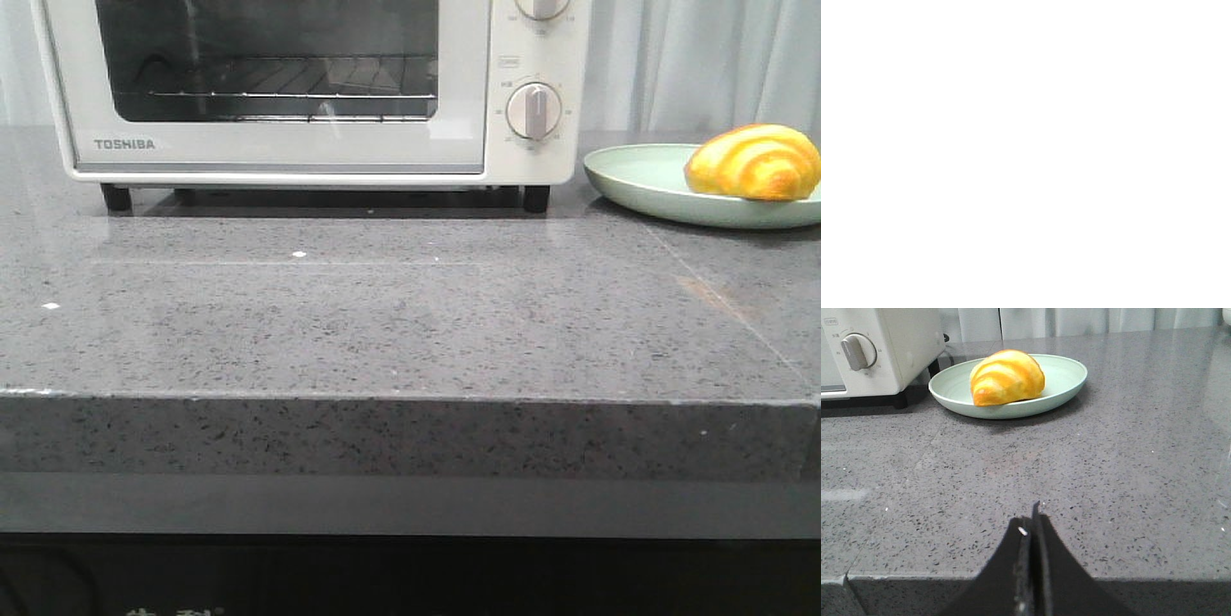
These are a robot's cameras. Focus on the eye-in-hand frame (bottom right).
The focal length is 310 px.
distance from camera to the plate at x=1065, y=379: 0.42 m
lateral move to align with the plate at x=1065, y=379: right by 0.05 m
